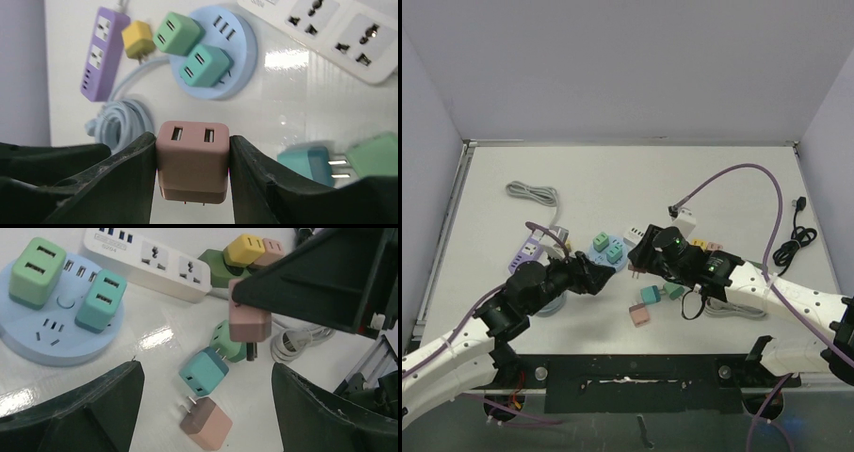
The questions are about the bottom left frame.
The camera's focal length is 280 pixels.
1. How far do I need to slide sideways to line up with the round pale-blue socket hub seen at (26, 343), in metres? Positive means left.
+0.149
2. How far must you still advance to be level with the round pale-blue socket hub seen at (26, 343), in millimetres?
52
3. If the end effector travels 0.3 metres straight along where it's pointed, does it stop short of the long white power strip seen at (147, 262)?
No.
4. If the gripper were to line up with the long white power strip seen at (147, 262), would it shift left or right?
left
